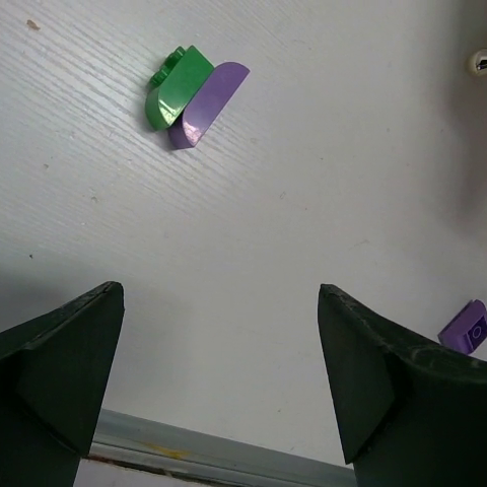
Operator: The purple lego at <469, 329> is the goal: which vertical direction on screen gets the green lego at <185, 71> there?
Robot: down
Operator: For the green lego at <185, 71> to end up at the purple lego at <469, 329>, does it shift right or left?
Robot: right
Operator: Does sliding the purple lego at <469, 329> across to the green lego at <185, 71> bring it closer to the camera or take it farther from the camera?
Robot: closer
